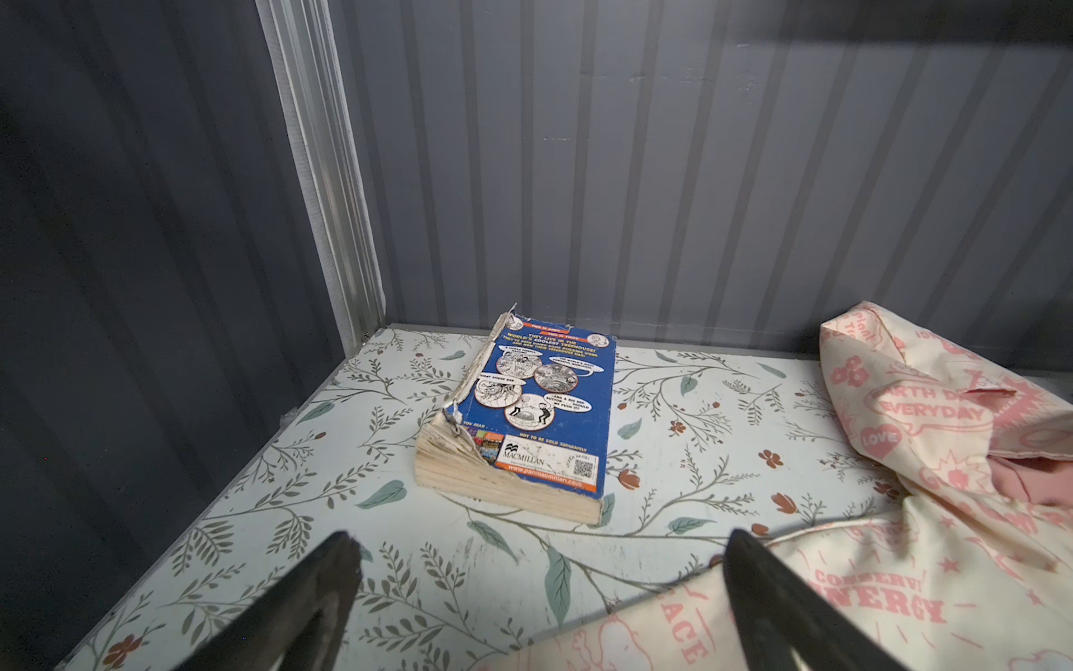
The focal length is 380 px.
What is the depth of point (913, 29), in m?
0.31
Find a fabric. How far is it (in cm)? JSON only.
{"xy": [948, 574], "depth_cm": 20.8}
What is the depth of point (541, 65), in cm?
35.3
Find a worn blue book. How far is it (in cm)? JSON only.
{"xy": [527, 411], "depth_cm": 29.3}
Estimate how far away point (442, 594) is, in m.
0.21
